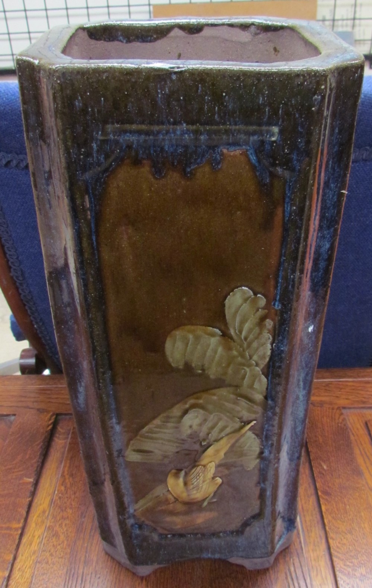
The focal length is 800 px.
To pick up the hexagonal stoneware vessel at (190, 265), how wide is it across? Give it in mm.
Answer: approx. 299 mm
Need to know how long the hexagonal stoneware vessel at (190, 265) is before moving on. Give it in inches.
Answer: approx. 22.0 in
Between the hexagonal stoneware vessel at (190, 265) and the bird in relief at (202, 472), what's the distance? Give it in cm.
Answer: approx. 28.1 cm
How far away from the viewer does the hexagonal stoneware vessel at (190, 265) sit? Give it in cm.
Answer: approx. 83.3 cm
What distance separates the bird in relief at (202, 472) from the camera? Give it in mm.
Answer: approx. 970 mm
